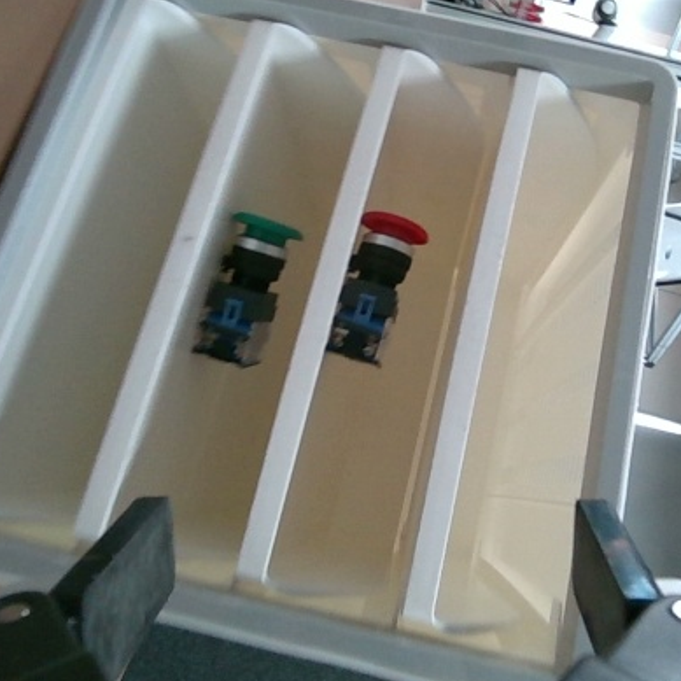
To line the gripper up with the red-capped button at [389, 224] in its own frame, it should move 0.4 centimeters left and 7.4 centimeters up.
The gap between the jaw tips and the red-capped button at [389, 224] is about 21.5 centimeters.
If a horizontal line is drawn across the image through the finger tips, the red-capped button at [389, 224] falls above it.
